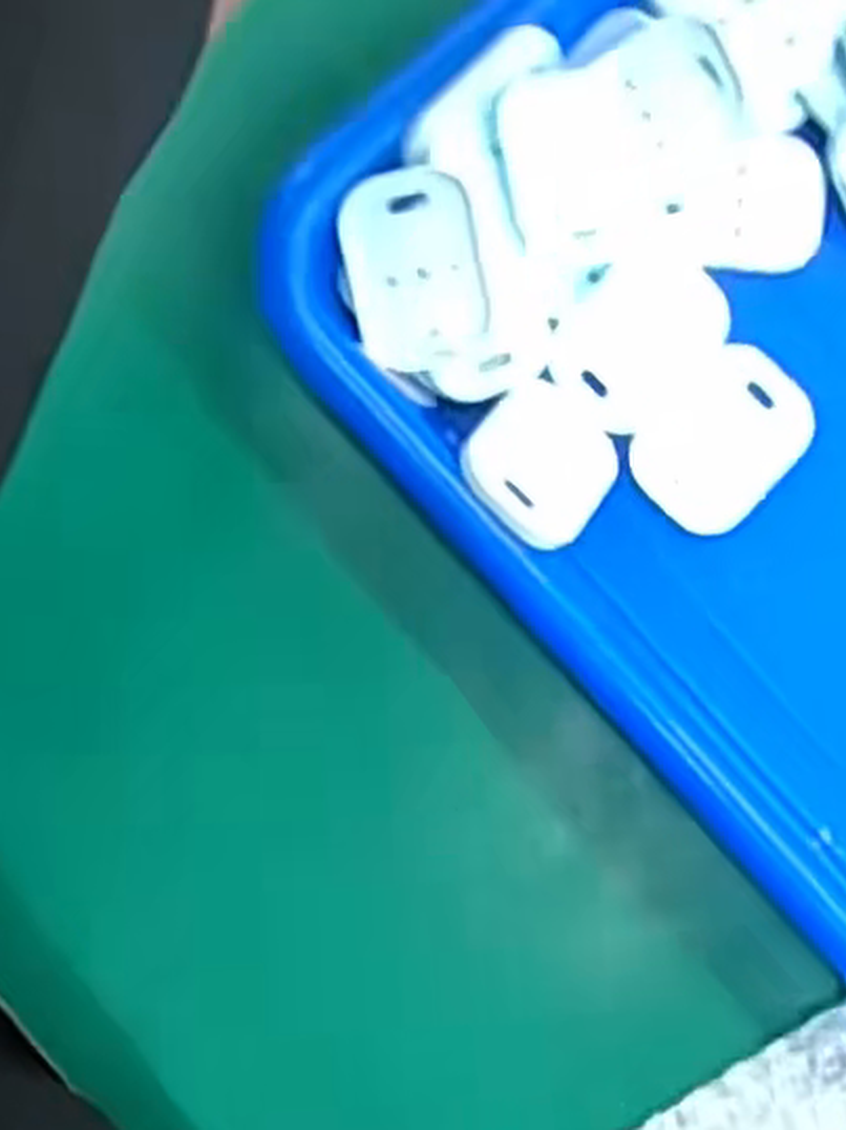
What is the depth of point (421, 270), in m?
0.256
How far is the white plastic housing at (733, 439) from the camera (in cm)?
28.1
